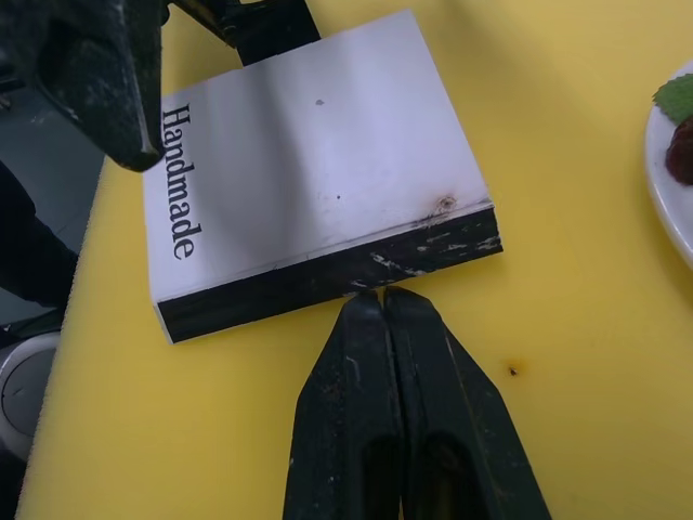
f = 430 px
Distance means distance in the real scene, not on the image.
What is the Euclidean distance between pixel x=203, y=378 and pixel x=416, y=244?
0.059 m or so.

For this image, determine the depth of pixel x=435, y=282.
That's 0.100 m.

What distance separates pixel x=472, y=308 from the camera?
Roughly 0.096 m.

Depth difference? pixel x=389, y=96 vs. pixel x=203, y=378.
I'd say 0.021 m.

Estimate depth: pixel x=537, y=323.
Depth: 0.093 m.

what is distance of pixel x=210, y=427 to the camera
That's 0.092 m.

